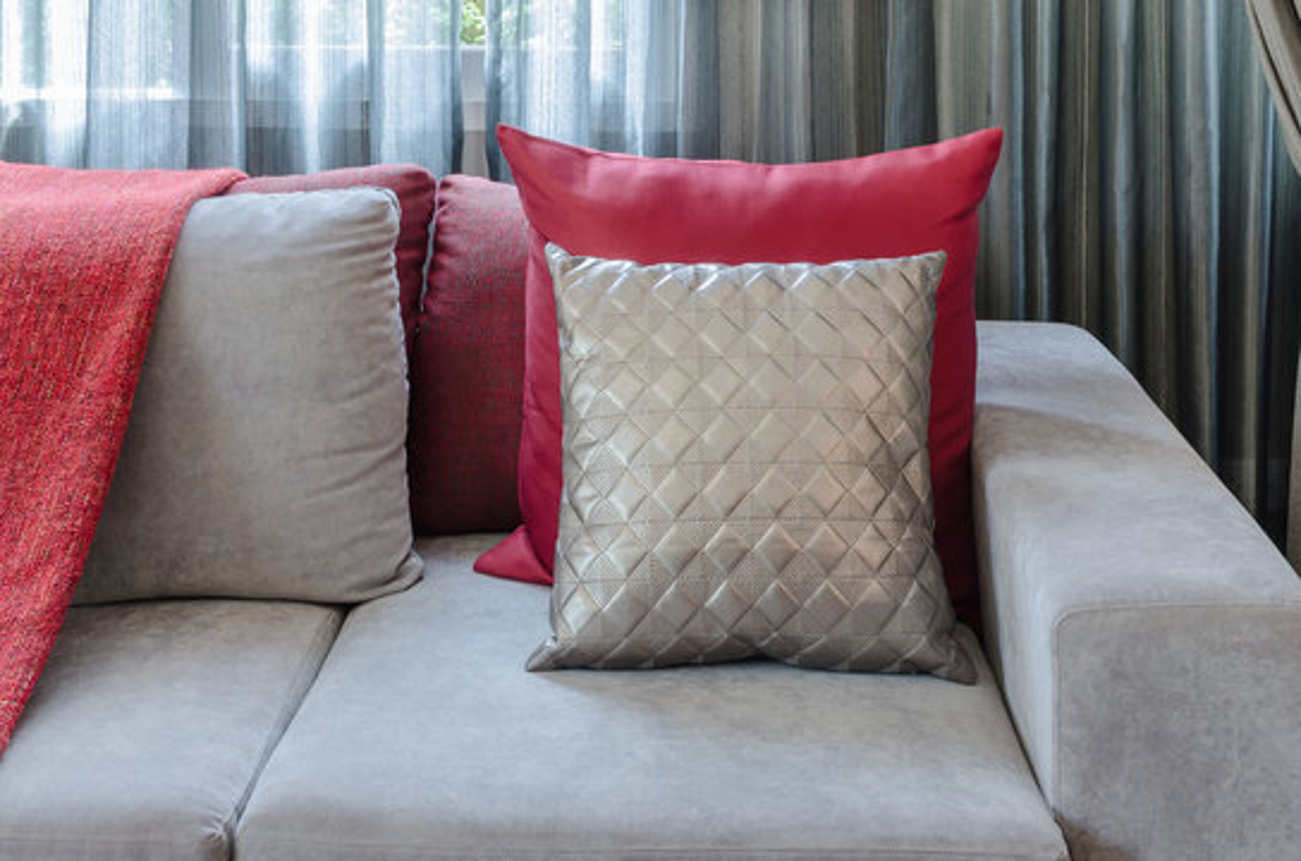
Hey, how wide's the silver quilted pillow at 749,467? approximately 0.44 m
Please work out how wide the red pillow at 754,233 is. approximately 0.58 m
